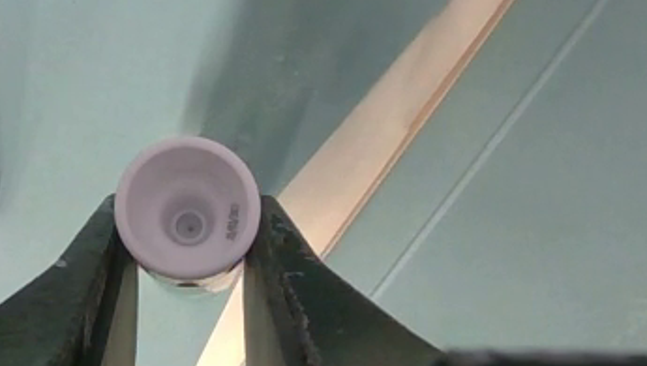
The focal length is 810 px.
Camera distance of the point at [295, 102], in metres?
0.169 m.
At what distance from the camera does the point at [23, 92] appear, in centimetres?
18.5 cm.
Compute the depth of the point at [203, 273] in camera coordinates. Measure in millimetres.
108 mm.
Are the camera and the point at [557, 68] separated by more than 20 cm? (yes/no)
No.
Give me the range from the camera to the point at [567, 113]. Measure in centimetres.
15.8 cm.
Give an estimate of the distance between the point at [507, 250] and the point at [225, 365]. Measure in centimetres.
7.0 cm.
